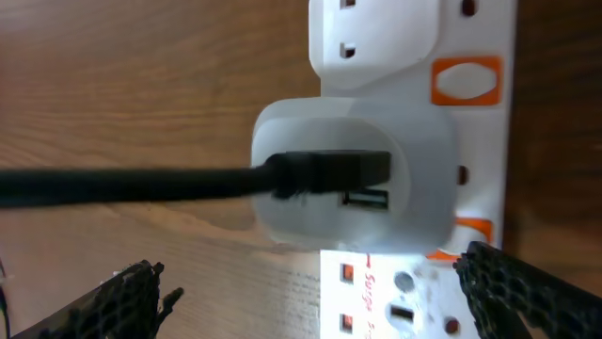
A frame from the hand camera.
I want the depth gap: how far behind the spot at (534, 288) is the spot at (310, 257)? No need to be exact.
10 cm
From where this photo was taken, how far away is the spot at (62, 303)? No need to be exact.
34 cm
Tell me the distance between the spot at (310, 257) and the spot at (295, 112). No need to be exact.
10 cm
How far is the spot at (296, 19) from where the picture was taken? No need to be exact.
16 cm
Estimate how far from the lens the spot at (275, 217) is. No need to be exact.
10 cm
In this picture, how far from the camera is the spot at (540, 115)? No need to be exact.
11 cm
